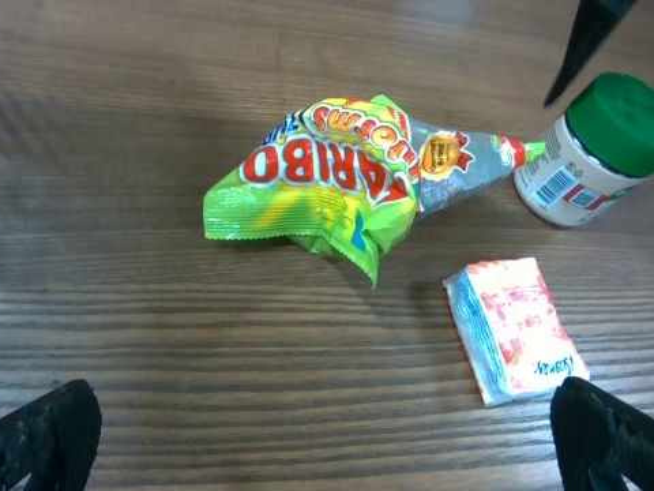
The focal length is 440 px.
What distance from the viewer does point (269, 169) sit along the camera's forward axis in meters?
0.200

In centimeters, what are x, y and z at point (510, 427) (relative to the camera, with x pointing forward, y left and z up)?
(22.8, -9.5, -9.5)

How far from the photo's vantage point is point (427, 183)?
0.684 ft

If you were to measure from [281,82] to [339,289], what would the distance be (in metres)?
0.164

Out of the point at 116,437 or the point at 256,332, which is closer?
the point at 116,437

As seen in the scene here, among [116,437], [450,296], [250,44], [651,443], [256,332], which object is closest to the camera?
[651,443]

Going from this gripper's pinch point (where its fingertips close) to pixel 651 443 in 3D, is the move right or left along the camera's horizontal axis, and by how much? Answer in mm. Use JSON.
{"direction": "right", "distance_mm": 51}

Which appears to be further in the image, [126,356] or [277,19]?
[277,19]

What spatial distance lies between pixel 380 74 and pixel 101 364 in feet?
0.932

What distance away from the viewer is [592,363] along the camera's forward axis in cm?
26.1

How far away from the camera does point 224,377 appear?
0.205 m

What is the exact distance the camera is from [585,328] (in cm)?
27.4

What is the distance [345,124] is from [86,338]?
5.94 inches

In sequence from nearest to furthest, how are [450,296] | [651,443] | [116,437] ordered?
[651,443], [116,437], [450,296]

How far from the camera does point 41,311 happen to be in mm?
199

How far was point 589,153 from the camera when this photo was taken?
26.3 centimetres

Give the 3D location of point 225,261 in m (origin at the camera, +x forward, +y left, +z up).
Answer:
(0.235, 0.054, -0.008)

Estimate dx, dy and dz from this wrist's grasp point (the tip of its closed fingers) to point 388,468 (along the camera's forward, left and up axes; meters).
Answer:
(0.108, -0.029, -0.069)

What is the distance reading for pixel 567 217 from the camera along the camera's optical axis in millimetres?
300

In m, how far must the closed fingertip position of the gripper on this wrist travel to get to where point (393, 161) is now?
0.126

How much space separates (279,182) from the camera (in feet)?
0.661

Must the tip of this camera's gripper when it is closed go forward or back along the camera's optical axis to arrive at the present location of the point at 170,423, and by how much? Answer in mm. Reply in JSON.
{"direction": "forward", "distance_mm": 95}

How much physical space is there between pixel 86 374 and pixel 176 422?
0.145 feet

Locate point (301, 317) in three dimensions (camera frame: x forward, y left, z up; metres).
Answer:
(0.230, 0.013, -0.037)

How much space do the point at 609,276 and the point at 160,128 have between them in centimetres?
31.2

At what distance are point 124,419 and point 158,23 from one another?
0.269 metres

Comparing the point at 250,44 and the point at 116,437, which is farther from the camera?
the point at 250,44
